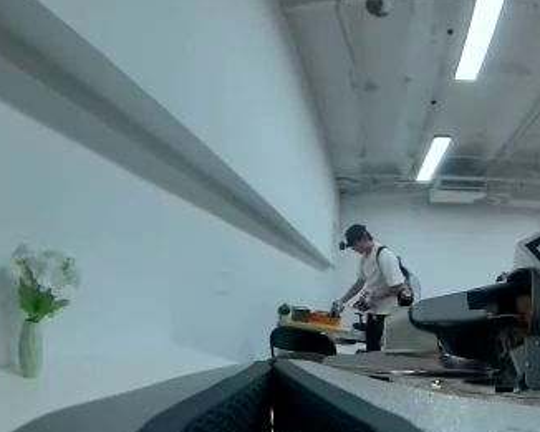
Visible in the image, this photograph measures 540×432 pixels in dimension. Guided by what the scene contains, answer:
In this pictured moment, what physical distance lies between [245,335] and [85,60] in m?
1.565

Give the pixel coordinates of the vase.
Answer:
[30, 345]

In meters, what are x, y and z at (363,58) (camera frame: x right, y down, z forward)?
(1.036, -1.784, 2.473)

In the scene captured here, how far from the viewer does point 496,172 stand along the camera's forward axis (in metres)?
3.816

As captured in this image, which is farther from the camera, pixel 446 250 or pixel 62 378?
pixel 446 250

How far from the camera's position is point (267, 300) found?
185.9cm

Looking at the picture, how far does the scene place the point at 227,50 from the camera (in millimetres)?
1028

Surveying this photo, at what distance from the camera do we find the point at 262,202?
1.472m

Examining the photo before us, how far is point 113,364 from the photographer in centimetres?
56.6

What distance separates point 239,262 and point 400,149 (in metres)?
3.761

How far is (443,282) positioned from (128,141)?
5250mm

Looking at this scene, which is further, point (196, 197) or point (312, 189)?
point (312, 189)

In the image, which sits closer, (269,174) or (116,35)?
(116,35)

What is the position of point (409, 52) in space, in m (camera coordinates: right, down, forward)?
(1.518, -1.827, 2.276)

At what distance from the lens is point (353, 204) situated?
200.61 inches

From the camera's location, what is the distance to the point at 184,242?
3.332 feet

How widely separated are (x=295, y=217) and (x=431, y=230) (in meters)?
3.869

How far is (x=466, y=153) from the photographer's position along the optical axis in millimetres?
3778
